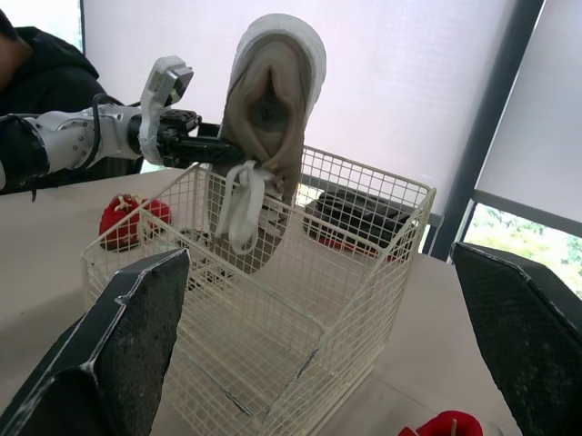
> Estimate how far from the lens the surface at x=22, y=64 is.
82.5 cm.
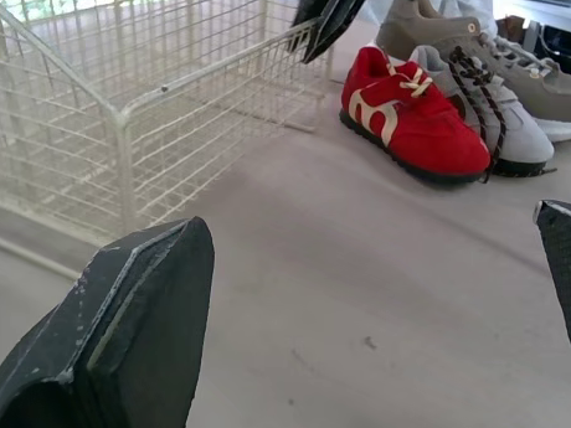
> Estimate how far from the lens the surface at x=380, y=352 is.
23.5 cm.
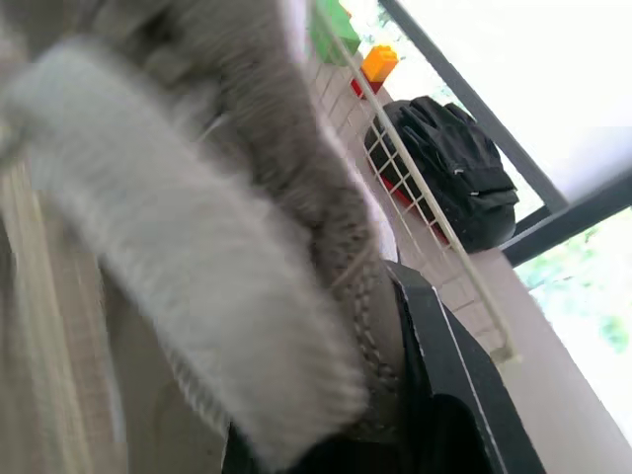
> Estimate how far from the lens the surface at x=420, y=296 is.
7.5 cm.
